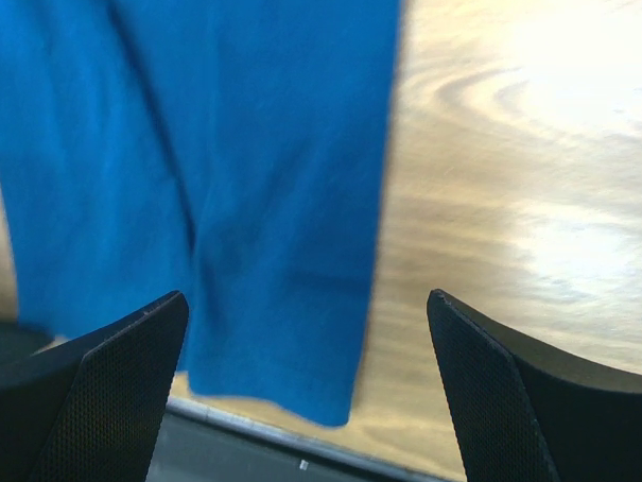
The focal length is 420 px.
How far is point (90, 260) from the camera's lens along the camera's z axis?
0.234 metres

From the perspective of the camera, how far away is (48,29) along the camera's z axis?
0.665 ft

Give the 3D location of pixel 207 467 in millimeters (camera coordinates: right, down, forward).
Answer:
(-72, 144, 262)

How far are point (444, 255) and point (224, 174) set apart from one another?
0.107m

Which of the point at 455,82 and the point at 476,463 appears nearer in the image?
the point at 476,463

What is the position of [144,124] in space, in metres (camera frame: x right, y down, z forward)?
(-0.086, -0.056, 0.202)

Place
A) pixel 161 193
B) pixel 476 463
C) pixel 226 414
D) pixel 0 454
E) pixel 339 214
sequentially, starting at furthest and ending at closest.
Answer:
pixel 226 414, pixel 161 193, pixel 339 214, pixel 476 463, pixel 0 454

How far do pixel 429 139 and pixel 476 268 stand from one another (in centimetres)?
5.9

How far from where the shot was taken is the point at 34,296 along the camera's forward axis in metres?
0.252

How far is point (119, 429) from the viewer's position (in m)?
0.100

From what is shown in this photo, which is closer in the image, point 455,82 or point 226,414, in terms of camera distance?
point 455,82

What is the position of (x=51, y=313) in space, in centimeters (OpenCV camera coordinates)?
(-16.5, 4.4, 25.2)

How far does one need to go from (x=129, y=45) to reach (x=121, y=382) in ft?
0.542

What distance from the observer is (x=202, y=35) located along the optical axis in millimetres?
186

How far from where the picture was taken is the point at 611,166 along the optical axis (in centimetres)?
15.6

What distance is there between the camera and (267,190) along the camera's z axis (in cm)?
19.3

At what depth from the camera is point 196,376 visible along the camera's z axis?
0.718 ft

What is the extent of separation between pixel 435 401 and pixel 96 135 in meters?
0.217

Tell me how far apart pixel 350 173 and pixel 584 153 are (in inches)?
3.58

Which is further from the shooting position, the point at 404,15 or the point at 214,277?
the point at 214,277

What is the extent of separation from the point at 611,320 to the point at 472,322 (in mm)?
102

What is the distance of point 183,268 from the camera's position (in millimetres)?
216

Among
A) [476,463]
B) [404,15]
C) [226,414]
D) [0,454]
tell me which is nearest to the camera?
[0,454]
